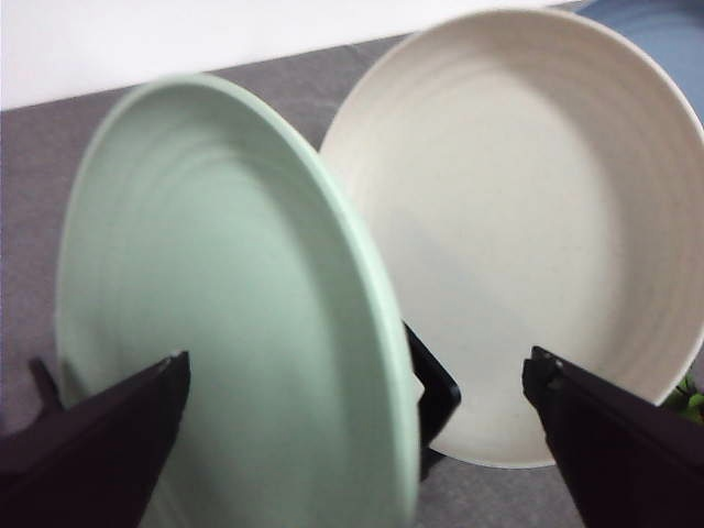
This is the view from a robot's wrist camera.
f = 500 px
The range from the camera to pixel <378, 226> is 11.2 in.
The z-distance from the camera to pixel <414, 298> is 10.6 in.
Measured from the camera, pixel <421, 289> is 10.5 in away.
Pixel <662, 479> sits 3.3 in from the camera.
